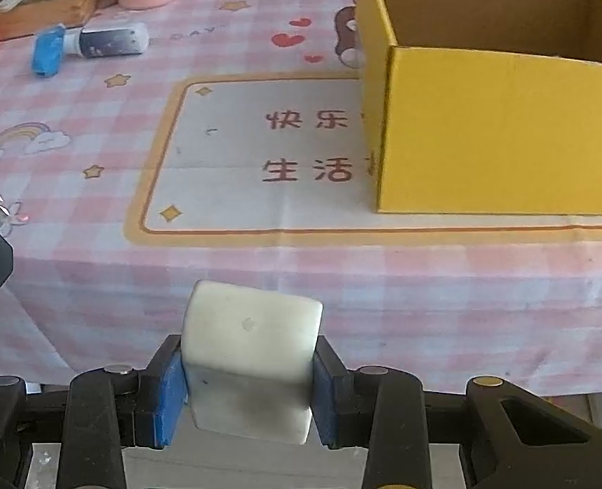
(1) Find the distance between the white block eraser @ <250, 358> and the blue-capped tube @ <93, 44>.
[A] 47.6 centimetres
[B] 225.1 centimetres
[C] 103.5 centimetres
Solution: A
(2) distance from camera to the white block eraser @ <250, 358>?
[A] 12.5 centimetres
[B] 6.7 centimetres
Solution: A
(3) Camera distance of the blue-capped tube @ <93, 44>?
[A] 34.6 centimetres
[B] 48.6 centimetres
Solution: B
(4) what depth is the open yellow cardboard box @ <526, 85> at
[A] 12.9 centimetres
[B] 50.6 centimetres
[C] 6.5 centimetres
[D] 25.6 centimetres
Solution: D
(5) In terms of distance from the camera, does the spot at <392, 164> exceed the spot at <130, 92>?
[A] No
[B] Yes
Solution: A
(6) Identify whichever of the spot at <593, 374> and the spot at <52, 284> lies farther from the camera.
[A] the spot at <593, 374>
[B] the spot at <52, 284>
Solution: A
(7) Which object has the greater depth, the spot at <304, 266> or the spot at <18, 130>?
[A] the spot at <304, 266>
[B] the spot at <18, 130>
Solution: B
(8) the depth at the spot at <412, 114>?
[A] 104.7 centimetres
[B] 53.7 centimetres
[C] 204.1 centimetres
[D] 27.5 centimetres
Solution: D
